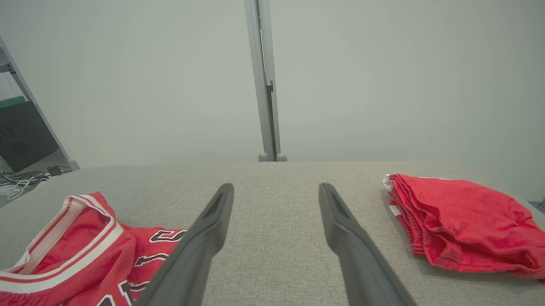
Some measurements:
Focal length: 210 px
Query: Need depth of the point at <440, 187> from the camera.
Result: 282 millimetres
Query: Estimate the distance that separates the point at <421, 145> and the point at <163, 172>.
Result: 800 millimetres
Query: What is the true 3D distance from the point at <440, 187> to the point at <484, 144>?
Result: 605 millimetres
Query: What is the direct line distance between the point at <63, 32> and the point at <402, 24>?
Result: 1135 millimetres
Query: Please determine whether the point at <248, 279> is closer to the camera than the point at <421, 145>. Write 1 for yes and 0 for no.
Result: 1
Query: Determine whether the point at <402, 24> or the point at <63, 32> is closer to the camera.
Result: the point at <402, 24>
Query: How far is the point at <484, 144> from me, looking through this camera?
Result: 656 millimetres
